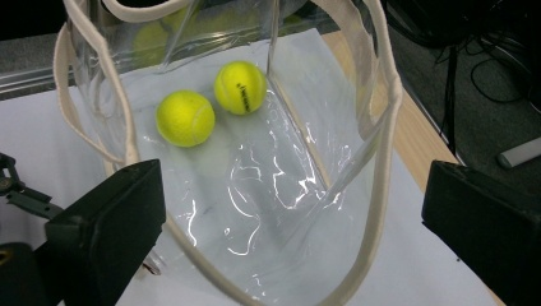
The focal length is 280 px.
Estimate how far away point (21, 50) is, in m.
1.182
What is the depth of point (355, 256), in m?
0.316
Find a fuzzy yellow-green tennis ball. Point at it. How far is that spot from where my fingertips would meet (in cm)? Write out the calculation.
Where the fingertips would meet: at (291, 173), depth ~ 11.2 cm
Fuzzy yellow-green tennis ball: at (185, 112), depth ~ 30.4 cm
Forward = object depth - fingertip depth = 30.4 - 11.2 = 19.2 cm
Right of the fingertips ~ -10.1 cm
Down from the fingertips ~ -5.3 cm
Total distance = sqrt(forward**2 + right**2 + down**2) = sqrt(19.2**2 + (-10.1)**2 + (-5.3)**2) = 22.3 cm
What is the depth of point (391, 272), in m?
0.313
